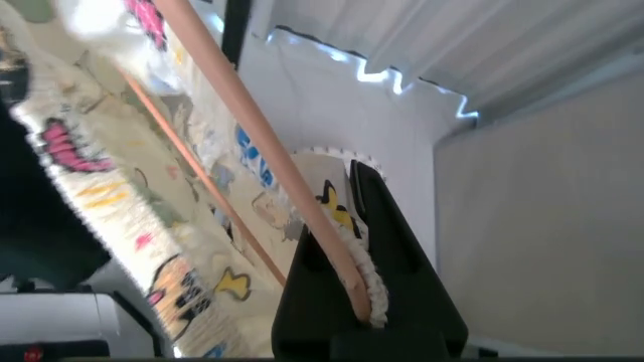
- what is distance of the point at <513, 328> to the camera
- 1.008 meters
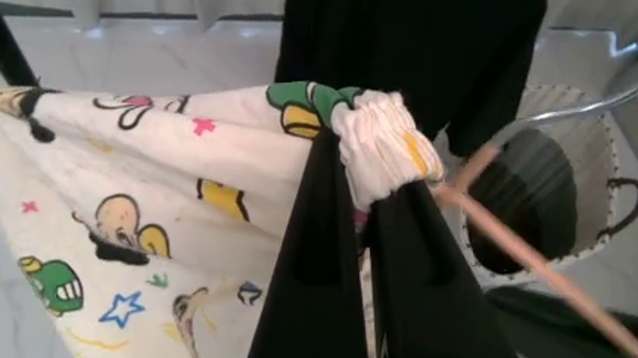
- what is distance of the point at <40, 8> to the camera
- 1.531 meters
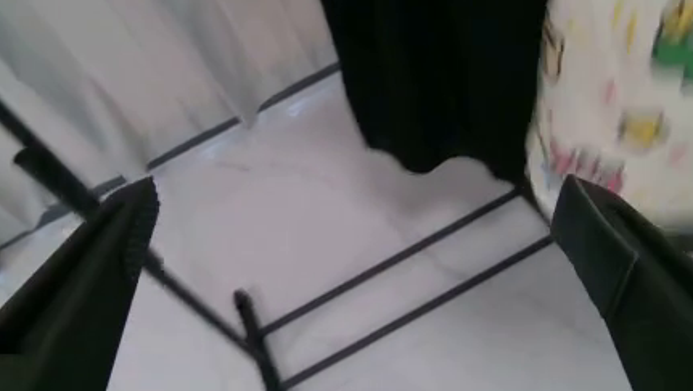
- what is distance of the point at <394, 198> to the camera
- 1.337 meters
